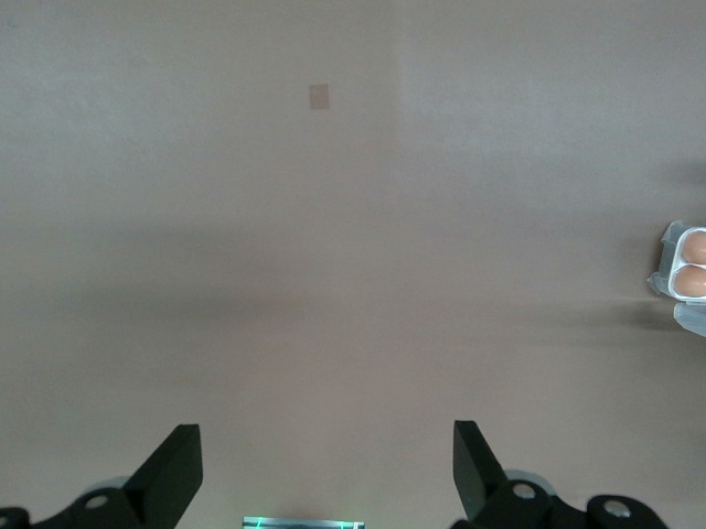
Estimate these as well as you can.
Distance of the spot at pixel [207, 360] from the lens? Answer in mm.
617mm
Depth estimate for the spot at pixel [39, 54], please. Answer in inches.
20.5in
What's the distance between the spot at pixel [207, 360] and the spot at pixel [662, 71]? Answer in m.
0.716m
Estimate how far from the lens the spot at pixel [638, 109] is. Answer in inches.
21.4in
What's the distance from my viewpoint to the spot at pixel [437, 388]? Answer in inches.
24.9in
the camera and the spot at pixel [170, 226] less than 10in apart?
No
